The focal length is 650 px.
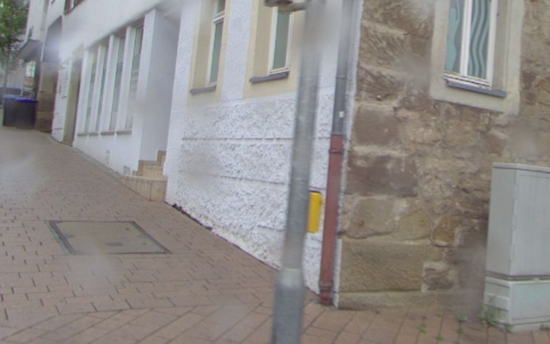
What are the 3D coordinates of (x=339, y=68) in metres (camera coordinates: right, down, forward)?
(0.56, -0.85, 5.52)

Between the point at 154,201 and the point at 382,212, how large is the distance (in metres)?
5.05

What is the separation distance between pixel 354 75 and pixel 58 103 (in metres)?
16.6

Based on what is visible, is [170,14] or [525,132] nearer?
[525,132]

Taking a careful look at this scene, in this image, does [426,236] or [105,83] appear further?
[105,83]

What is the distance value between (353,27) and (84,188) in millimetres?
6464

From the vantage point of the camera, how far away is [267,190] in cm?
693

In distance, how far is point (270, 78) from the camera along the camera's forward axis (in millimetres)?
7177

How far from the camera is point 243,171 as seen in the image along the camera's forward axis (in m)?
7.57

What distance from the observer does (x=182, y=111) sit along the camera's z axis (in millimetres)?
9737

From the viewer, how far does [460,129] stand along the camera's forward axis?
608cm

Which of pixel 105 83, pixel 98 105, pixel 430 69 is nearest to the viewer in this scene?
pixel 430 69

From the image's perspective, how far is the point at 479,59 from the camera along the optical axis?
257 inches

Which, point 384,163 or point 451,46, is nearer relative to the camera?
point 384,163

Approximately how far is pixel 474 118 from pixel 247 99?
2.67 m

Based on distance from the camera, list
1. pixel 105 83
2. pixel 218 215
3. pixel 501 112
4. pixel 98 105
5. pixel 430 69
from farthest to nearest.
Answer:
pixel 98 105, pixel 105 83, pixel 218 215, pixel 501 112, pixel 430 69

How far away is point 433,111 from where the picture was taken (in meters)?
5.91

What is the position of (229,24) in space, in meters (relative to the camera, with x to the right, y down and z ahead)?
(-0.57, -1.82, 8.36)

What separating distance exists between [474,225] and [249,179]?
2.55 metres

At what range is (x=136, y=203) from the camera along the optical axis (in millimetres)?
9794

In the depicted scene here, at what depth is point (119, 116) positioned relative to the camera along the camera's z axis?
43.7 feet

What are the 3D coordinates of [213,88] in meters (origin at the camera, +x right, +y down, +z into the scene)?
(-0.78, -1.03, 8.50)

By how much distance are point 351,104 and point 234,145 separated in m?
2.56
